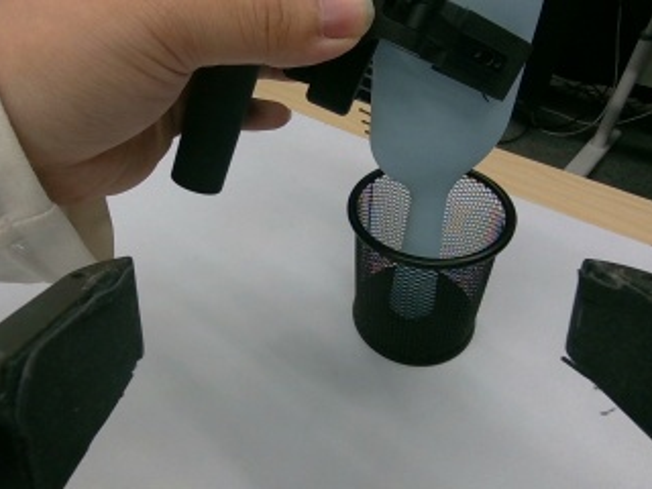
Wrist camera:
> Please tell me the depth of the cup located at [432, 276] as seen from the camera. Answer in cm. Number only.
22.4
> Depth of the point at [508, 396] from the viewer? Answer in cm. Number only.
26.9
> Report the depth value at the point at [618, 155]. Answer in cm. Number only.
157.0
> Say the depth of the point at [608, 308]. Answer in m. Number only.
0.079
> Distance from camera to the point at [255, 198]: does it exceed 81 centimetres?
Nope.
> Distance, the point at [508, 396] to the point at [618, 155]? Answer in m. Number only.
1.639
